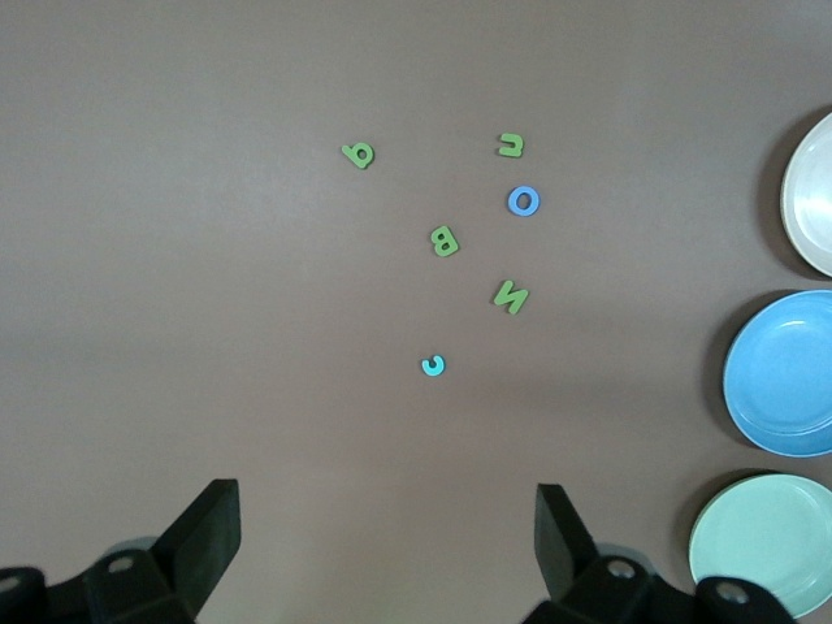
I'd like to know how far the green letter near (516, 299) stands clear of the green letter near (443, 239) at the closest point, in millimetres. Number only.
66
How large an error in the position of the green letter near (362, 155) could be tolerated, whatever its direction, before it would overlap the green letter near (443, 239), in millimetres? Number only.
104
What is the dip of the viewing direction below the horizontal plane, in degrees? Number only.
82
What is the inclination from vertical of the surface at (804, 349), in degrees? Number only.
90
